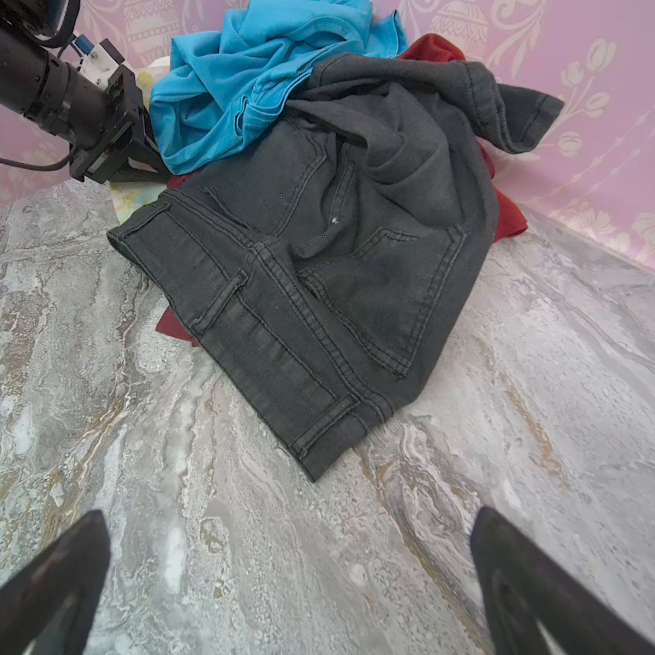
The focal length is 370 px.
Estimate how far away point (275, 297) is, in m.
0.286
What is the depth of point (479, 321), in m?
0.335
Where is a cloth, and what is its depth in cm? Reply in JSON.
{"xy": [310, 253], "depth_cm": 30.8}
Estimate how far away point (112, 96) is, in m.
0.357
